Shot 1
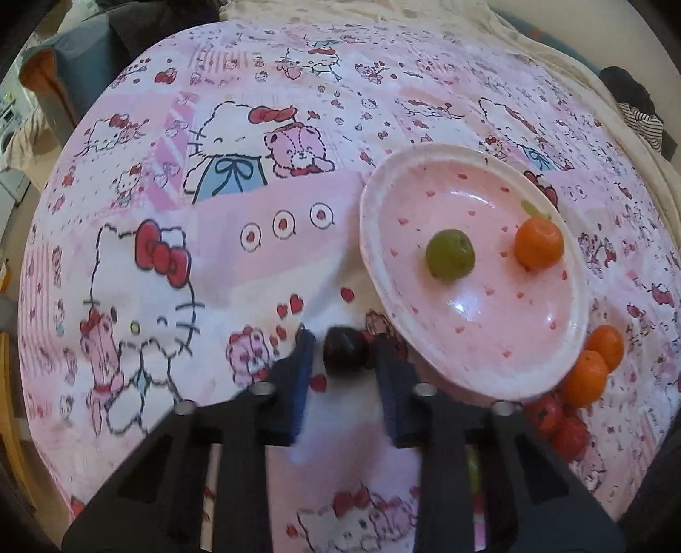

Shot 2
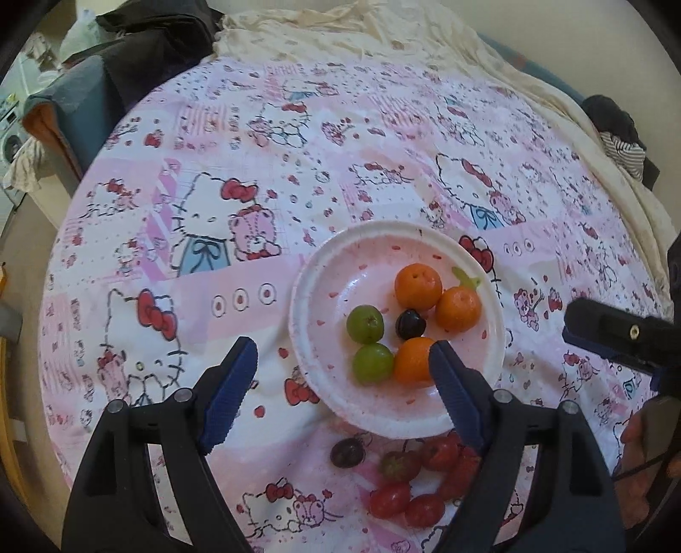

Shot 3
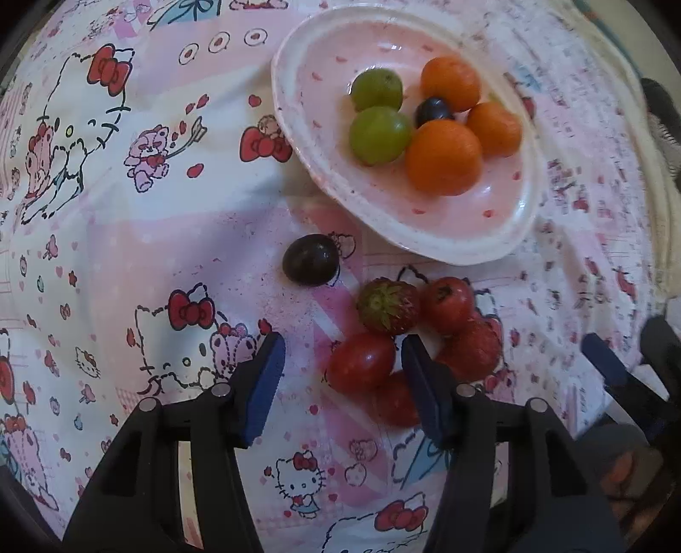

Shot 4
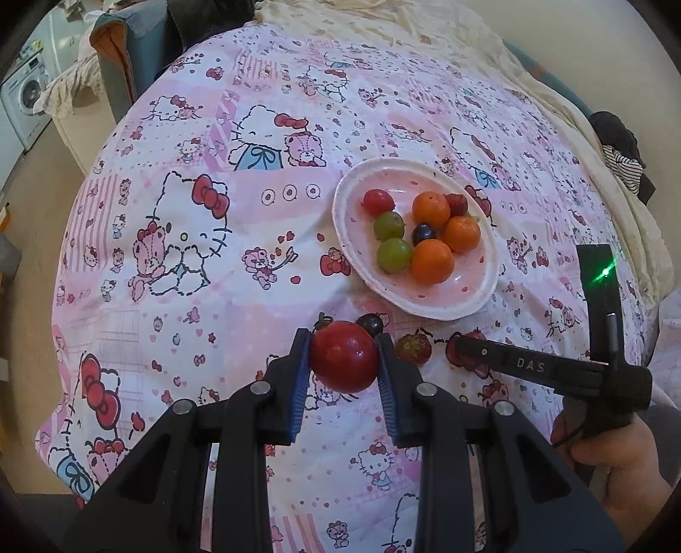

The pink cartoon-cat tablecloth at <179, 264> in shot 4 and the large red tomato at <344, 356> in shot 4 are 17.7 cm apart.
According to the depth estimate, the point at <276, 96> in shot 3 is 9.7 cm from the camera.
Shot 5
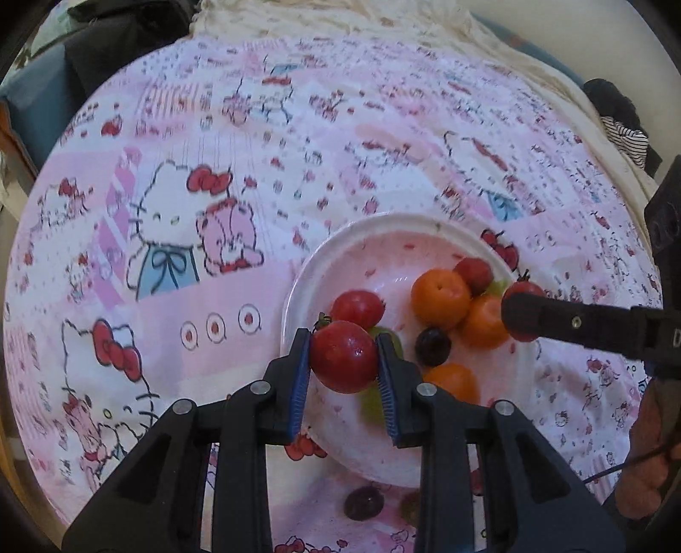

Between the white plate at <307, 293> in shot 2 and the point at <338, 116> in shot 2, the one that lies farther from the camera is the point at <338, 116> in shot 2.
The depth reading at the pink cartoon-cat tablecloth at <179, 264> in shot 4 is 19.8 cm.
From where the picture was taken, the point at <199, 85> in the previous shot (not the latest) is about 25.3 cm away.
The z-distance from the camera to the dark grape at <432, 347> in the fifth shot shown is 16.4 cm.
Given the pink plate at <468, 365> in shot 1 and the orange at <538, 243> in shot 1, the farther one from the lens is the orange.
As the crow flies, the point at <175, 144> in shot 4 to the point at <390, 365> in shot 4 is 29.0 cm.
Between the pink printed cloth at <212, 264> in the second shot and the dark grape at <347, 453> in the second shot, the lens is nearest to the dark grape.
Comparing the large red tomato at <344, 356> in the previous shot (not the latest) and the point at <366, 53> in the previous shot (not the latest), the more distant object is the point at <366, 53> in the previous shot (not the latest).
